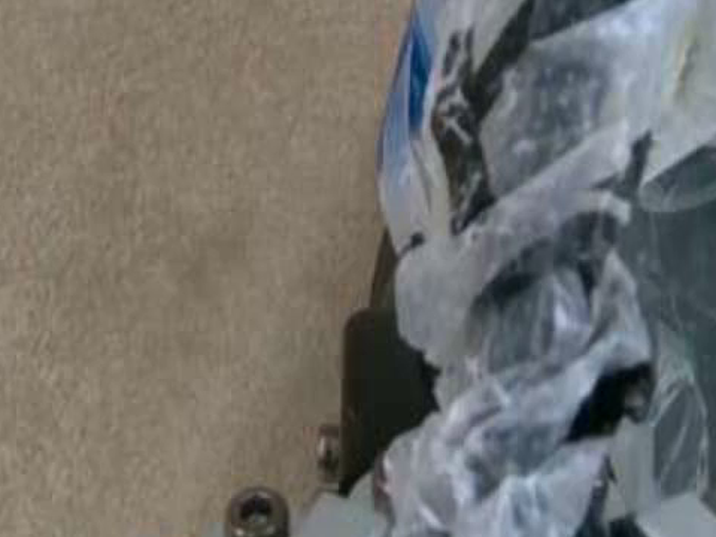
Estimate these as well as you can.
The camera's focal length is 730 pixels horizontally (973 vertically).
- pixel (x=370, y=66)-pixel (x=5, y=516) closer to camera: pixel (x=5, y=516)
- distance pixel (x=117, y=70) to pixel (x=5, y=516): 18 centimetres
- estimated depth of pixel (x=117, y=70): 39 centimetres
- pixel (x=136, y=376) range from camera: 38 centimetres
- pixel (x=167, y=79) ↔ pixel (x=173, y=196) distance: 5 centimetres
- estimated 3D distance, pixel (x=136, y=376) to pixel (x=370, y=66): 19 centimetres
